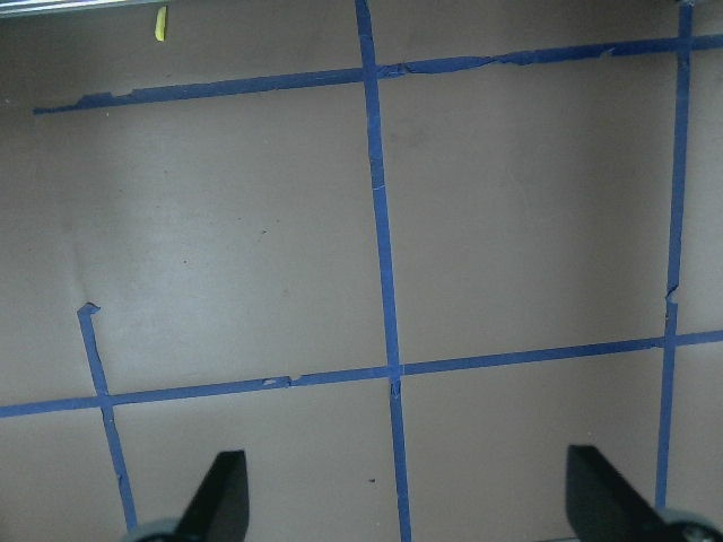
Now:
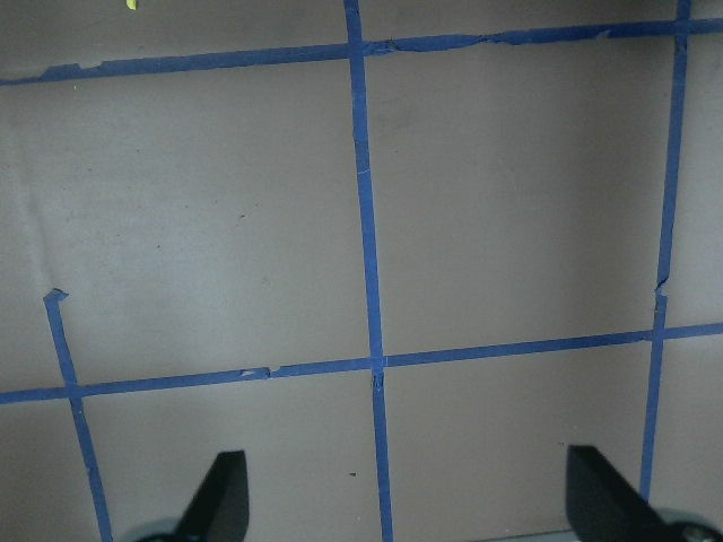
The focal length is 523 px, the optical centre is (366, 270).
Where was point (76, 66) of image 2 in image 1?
[108, 94]
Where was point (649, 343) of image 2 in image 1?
[660, 350]
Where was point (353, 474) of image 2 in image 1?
[372, 481]
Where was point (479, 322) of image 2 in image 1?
[493, 331]
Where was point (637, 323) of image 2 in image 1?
[649, 330]
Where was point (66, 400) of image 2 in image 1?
[98, 409]
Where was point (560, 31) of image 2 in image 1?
[565, 50]
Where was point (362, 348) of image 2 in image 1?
[379, 357]
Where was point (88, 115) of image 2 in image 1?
[120, 140]
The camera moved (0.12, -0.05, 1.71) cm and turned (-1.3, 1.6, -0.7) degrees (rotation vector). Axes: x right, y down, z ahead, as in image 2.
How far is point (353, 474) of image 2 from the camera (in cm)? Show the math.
In image 1: (372, 481)
Lens distortion: small
Corrected for the turn = (372, 481) rotated by (1.3, -1.6, 0.7) degrees = (355, 467)
Disparity in y = 467 - 474 = -7 px, too small to triangulate
Depth by eye ≈ 46.6 cm
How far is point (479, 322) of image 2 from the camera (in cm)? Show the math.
In image 1: (493, 331)
Lens distortion: small
Corrected for the turn = (493, 331) rotated by (1.3, -1.6, 0.7) degrees = (477, 320)
Disparity in x = 477 - 479 = -2 px, too small to triangulate
Depth by eye ≈ 43.3 cm
